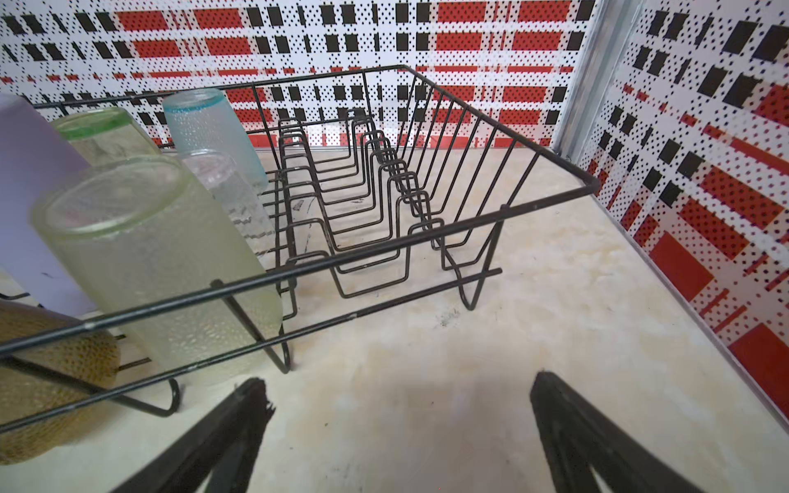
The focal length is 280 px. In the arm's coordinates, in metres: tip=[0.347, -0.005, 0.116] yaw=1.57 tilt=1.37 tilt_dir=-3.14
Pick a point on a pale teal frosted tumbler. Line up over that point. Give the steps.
Pale teal frosted tumbler: pixel (204, 122)
Going straight down, the gripper lands at: (400, 485)
Error right in the picture: about -0.161 m
Error up in the picture: about 0.198 m
Picture right, in the arm's axes = (cos(yaw), sin(yaw)) = (cos(1.57), sin(1.57)) = (0.001, 1.000)
Picture up, in the arm's axes = (-sin(yaw), cos(yaw)) = (-1.000, 0.001)
Move = error right * picture right + error up * picture up = -0.161 * (0.001, 1.000) + 0.198 * (-1.000, 0.001) = (-0.198, -0.161) m
Goal = tip + move = (0.347, -0.005) + (-0.198, -0.161) = (0.149, -0.166) m
Length of the move = sqrt((-0.198)^2 + (-0.161)^2) = 0.255 m
Lined up already (within 0.02 m)? 0.255 >= 0.02, so no
